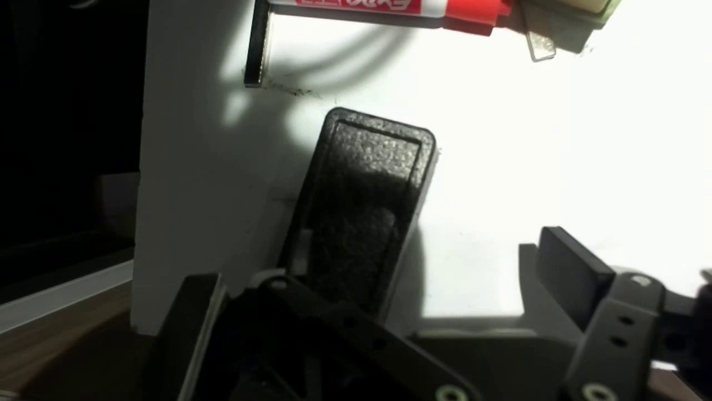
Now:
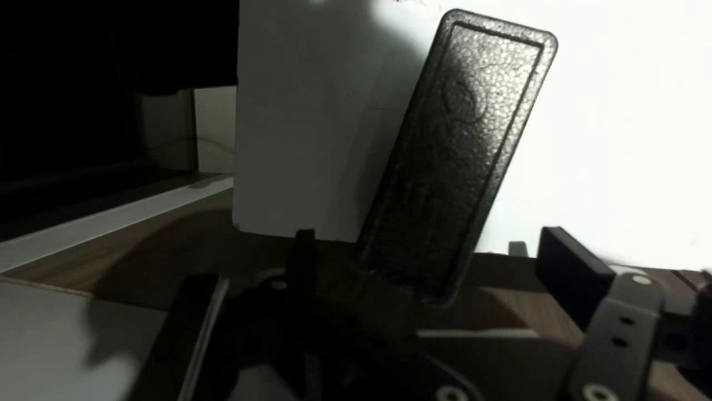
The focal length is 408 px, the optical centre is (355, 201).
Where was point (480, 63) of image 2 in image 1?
[365, 159]
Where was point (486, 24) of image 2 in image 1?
[367, 122]
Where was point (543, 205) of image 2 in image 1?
[444, 296]
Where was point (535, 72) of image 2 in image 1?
[415, 168]
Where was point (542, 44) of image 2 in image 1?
[420, 141]
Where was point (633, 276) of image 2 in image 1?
on the gripper
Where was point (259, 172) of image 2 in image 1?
[159, 267]
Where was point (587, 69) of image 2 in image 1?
[473, 160]
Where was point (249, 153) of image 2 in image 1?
[150, 246]
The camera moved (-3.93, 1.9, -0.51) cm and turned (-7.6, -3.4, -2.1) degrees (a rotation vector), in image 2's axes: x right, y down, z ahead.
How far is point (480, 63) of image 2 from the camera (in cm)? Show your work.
In image 1: (365, 159)
Lens distortion: small
Corrected for the turn = (365, 159) rotated by (7.6, 3.4, 2.1) degrees = (392, 104)
Parallax in x = 392 − 480 = -88 px
Pixels from centre = 392 − 355 = 37 px
Depth = (focal length × move right − pixels from centre × move ahead) / parallax = (408 × (-3.93) − 37 × (-0.51)) / (-88) = (-1603.44 − (-18.87)) / (-88) = -1584.57 / (-88) = 18.0 cm
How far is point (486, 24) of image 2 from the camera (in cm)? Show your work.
In image 1: (367, 122)
Lens distortion: small
Corrected for the turn = (367, 122) rotated by (7.6, 3.4, 2.1) degrees = (396, 65)
Parallax in x = 396 − 486 = -90 px
Pixels from centre = 396 − 355 = 41 px
Depth = (focal length × move right − pixels from centre × move ahead) / parallax = (408 × (-3.93) − 41 × (-0.51)) / (-90) = (-1603.44 − (-20.91)) / (-90) = -1582.53 / (-90) = 17.6 cm
